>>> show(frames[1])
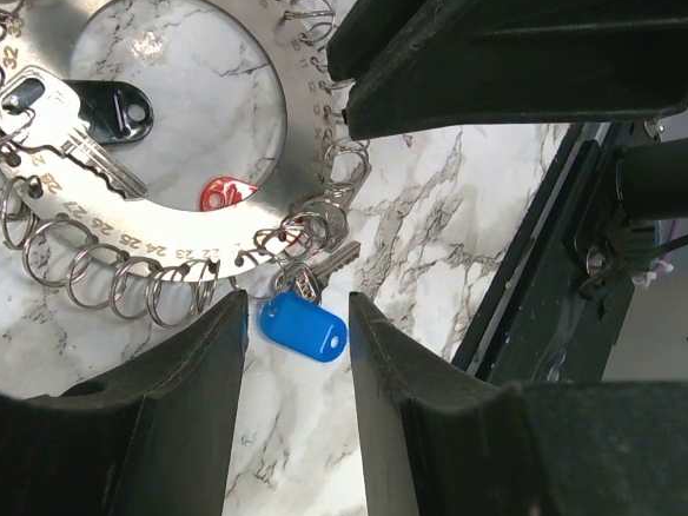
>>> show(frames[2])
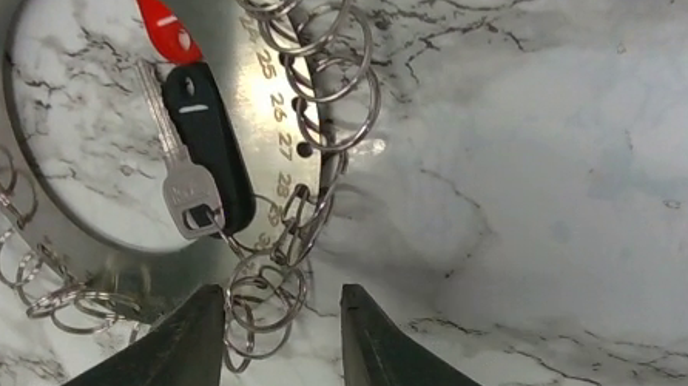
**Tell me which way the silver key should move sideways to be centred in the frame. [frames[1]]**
Right.

